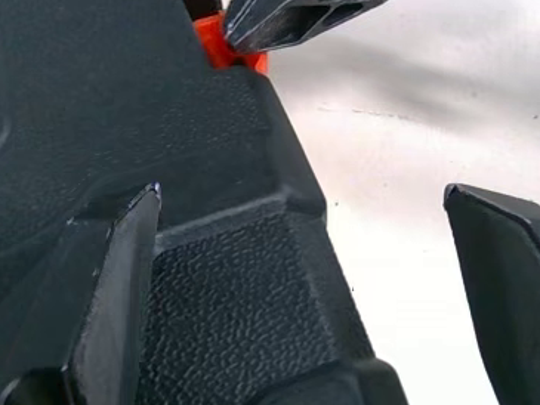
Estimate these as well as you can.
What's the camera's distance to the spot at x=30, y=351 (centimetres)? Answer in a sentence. Looking through the camera, the spot at x=30, y=351 is about 6.1 centimetres away.
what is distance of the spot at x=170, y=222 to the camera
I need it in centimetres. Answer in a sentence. The spot at x=170, y=222 lies at roughly 10.8 centimetres from the camera.
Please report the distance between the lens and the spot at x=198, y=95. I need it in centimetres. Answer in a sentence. In this image, the depth of the spot at x=198, y=95 is roughly 12.5 centimetres.
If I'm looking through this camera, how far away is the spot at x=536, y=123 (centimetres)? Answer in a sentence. The spot at x=536, y=123 sits 19.7 centimetres from the camera.
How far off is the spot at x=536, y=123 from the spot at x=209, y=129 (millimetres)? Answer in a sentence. In the real scene, the spot at x=209, y=129 and the spot at x=536, y=123 are separated by 128 millimetres, point to point.
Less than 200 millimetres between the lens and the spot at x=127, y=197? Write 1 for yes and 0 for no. 1
